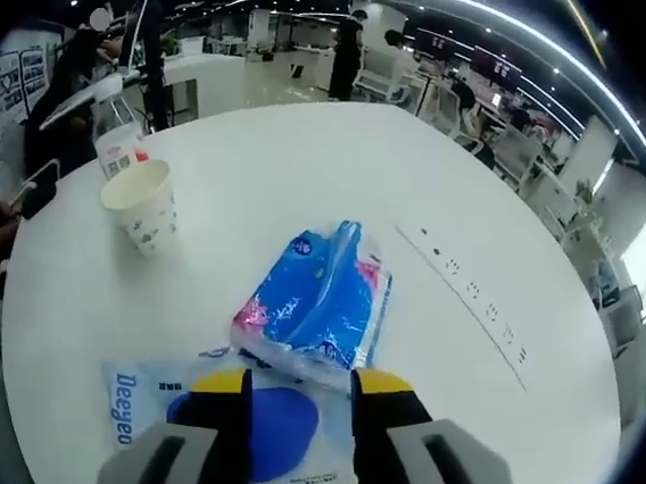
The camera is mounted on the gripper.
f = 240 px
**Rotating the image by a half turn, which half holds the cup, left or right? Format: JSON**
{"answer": "right"}

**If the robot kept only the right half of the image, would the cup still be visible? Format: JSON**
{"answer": "no"}

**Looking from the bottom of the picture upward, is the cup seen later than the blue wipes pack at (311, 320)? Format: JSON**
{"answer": "yes"}

